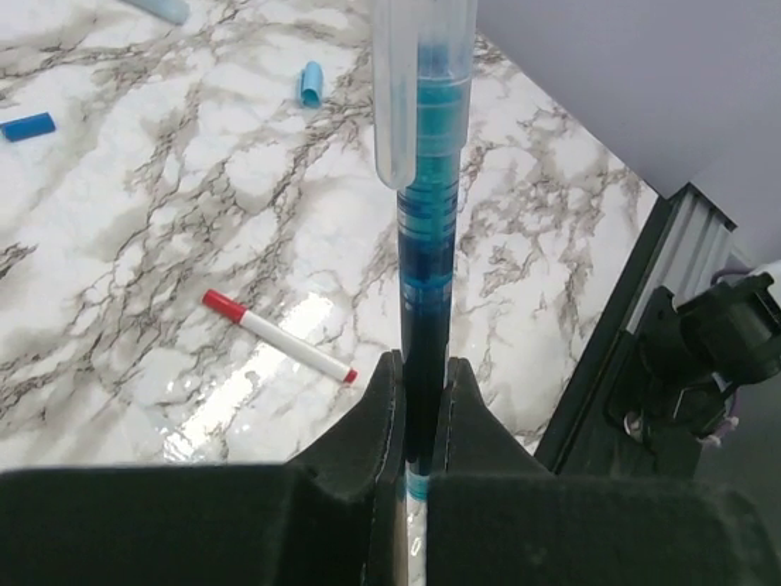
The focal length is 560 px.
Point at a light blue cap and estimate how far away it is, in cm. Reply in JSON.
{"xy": [309, 84], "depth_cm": 51.0}
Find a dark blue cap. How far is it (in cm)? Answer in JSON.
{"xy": [27, 127], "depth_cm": 38.8}
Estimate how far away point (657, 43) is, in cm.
66.8
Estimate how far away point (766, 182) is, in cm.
71.3
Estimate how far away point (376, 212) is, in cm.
50.4
